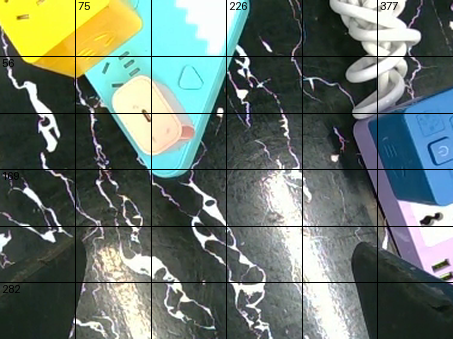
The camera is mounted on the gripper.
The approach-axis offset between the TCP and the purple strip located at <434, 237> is 10.1 centimeters.
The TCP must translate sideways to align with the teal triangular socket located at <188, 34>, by 2.3 centimeters to the left.
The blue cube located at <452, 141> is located 16.9 centimeters from the end effector's fingertips.
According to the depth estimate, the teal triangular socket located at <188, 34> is 29.4 centimeters from the camera.
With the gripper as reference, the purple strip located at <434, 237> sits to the right.
